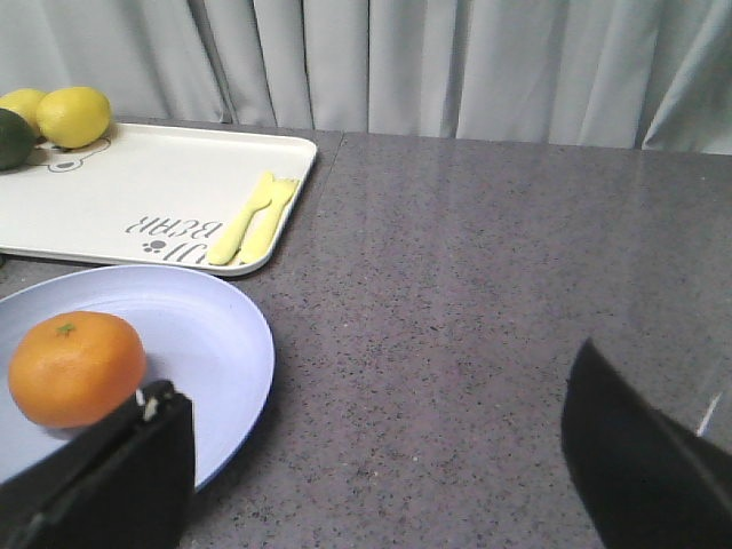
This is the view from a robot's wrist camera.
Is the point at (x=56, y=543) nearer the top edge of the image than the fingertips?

No

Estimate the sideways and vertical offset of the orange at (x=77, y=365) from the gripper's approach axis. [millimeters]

169 mm left, 100 mm down

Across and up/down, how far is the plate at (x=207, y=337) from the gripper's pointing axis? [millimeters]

118 mm left, 126 mm down

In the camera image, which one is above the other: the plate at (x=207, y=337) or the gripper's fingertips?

The plate at (x=207, y=337)

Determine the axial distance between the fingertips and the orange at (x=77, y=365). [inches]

7 in

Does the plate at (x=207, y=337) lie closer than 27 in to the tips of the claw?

Yes

